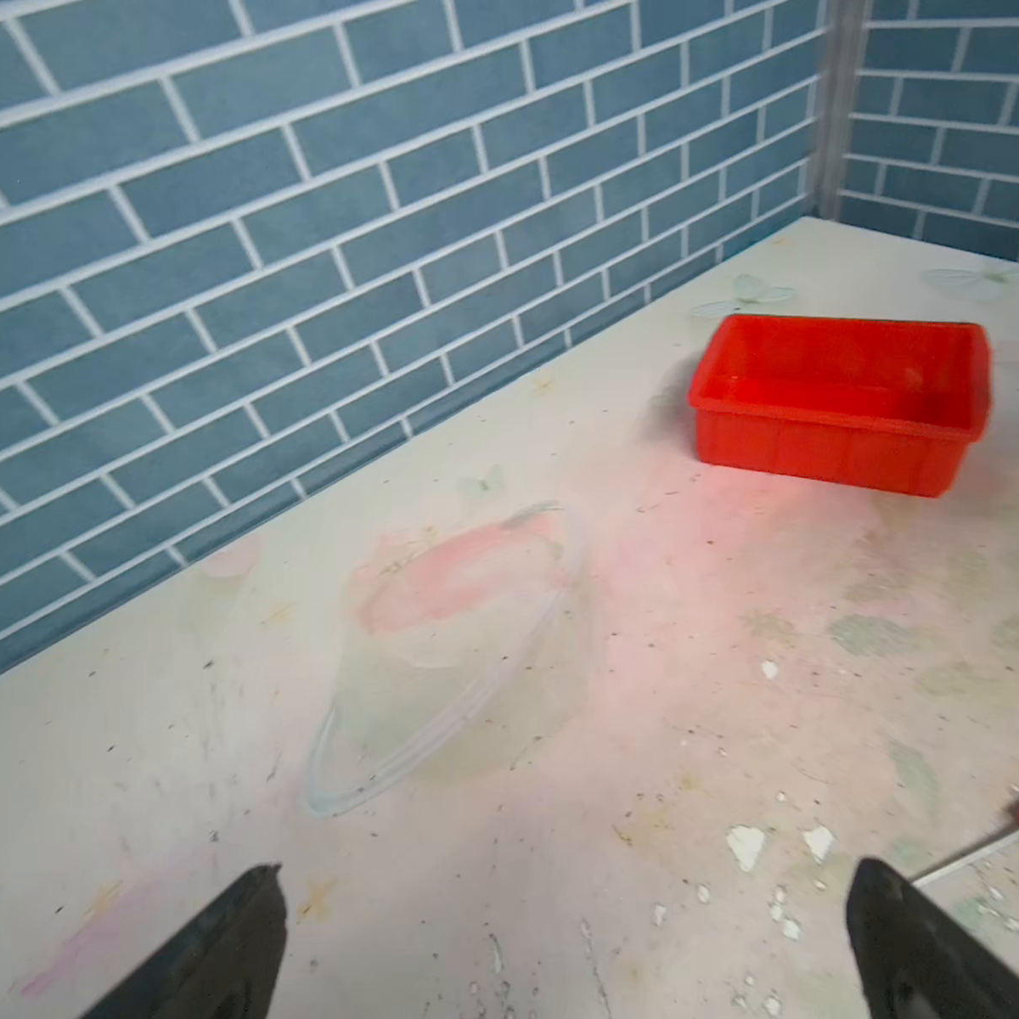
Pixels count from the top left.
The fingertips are 22 cm off the tabletop.
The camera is 32 cm above the tabletop.
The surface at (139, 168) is 26 cm above the tabletop.
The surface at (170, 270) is 20 cm above the tabletop.
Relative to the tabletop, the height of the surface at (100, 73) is 30 cm.
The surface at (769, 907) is 0 cm above the tabletop.
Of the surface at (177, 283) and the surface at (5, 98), the surface at (5, 98) is higher.
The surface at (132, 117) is 28 cm above the tabletop.
